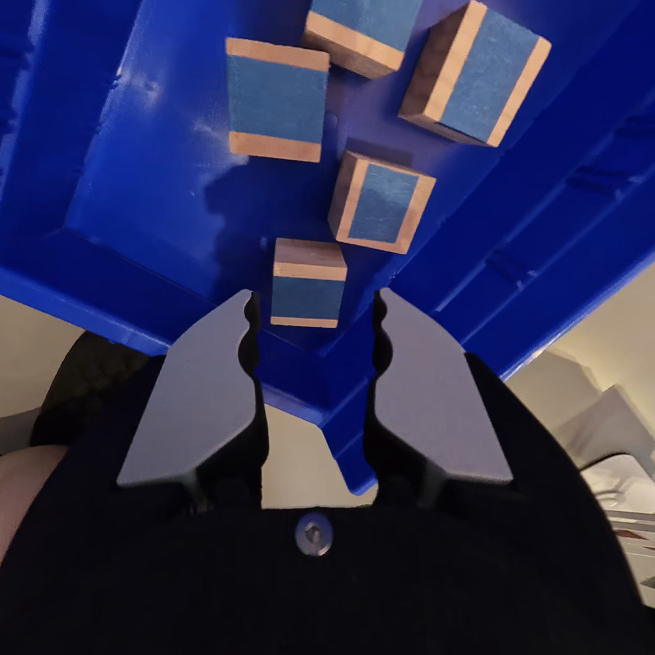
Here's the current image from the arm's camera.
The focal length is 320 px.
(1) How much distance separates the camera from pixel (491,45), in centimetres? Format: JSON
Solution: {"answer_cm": 12.1}
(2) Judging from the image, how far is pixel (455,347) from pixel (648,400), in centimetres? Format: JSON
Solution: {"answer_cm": 44.7}
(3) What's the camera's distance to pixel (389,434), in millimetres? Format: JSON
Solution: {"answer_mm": 72}
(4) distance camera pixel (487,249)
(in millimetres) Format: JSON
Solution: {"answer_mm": 164}
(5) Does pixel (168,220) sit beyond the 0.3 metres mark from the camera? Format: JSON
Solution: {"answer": false}
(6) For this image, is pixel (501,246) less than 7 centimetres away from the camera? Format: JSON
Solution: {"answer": false}
